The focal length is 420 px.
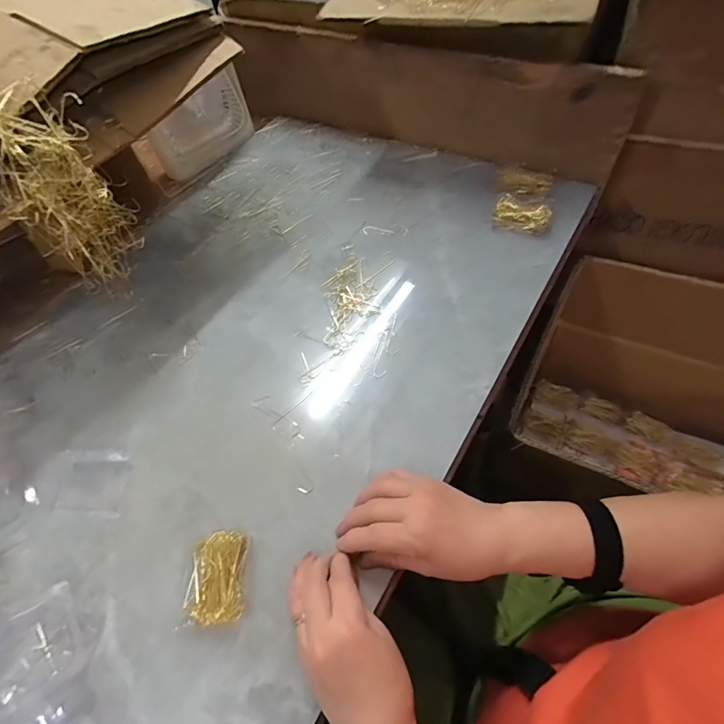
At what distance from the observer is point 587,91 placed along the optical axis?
574 mm

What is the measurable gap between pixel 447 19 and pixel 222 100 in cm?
47.4

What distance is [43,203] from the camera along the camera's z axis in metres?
0.398

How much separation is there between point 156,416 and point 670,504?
498mm

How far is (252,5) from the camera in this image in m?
0.731

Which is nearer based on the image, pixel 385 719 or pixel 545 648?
pixel 385 719

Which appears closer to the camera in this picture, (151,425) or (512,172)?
(151,425)

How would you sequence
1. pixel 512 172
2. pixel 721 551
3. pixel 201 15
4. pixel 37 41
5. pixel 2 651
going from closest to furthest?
pixel 721 551 < pixel 2 651 < pixel 37 41 < pixel 201 15 < pixel 512 172

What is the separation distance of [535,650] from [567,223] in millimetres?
500

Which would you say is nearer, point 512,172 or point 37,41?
point 37,41

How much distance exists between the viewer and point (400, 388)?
461 mm

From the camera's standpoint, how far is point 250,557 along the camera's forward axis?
1.233ft

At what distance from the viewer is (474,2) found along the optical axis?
514 millimetres

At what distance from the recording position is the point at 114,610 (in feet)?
1.217

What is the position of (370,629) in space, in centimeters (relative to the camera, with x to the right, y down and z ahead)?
(0.6, 19.3, 30.1)

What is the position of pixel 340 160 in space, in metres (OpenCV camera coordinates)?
(-0.038, -0.354, 0.733)

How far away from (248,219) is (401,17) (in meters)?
0.341

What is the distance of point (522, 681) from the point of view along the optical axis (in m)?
0.368

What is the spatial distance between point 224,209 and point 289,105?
272 mm

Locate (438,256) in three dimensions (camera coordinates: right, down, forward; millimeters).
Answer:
(107, -148, 582)

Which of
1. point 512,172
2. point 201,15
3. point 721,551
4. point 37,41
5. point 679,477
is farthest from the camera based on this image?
point 679,477

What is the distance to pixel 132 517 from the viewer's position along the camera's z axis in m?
0.410

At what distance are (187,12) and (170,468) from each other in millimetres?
503
